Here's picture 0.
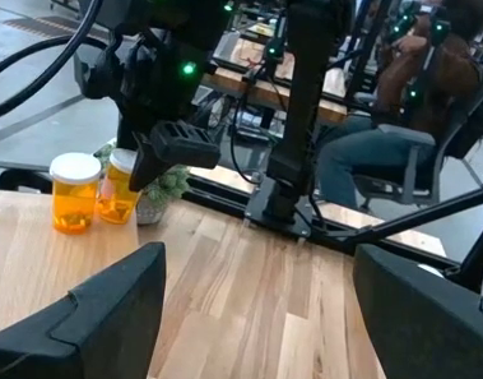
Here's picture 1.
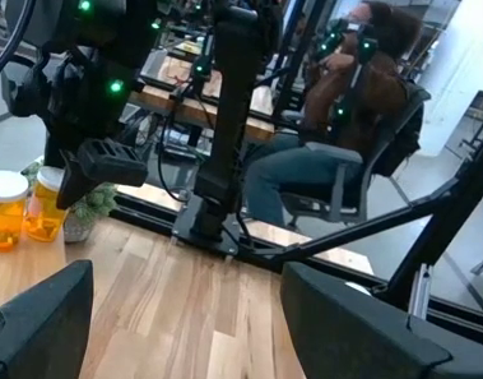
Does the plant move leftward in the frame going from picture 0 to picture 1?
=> Yes
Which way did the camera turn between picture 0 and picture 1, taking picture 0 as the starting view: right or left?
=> Right
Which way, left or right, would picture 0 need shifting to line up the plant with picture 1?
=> Left
